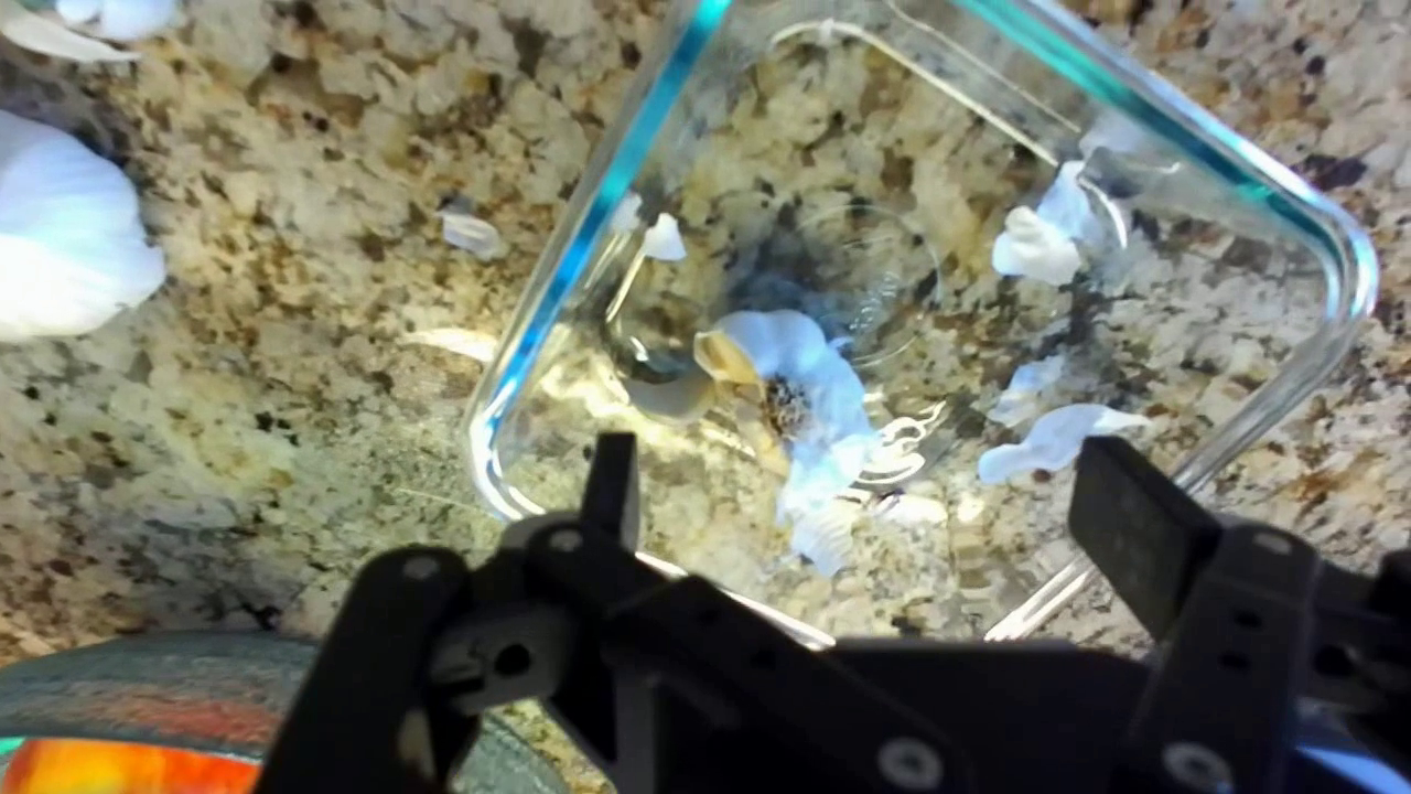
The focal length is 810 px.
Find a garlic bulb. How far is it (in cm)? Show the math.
Pixel: (81, 263)
Endpoints: (82, 145), (82, 333)
Apparent size = 333 - 145 = 188 px
Physical size ≈ 5.1 cm
Depth = focal length · physical size / apparent size = 810 · 5.1 / 188 = 22.0 cm
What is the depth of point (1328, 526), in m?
0.286
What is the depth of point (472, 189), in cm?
22.8
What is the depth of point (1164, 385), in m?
0.257
